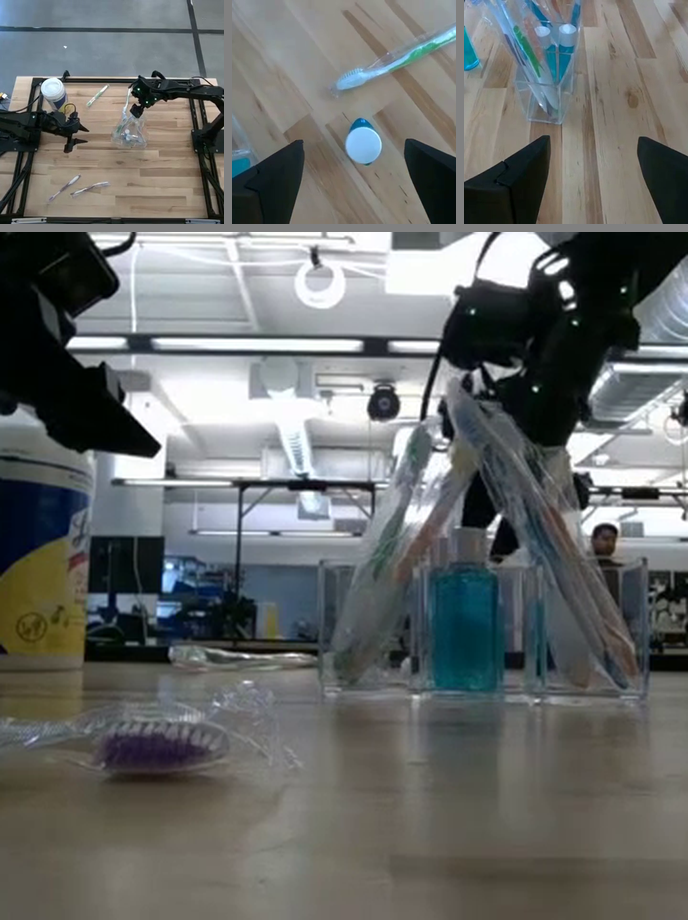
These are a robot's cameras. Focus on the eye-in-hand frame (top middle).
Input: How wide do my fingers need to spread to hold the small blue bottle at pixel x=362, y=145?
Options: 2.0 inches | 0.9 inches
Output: 0.9 inches
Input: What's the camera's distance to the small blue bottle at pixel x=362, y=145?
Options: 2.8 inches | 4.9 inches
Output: 4.9 inches
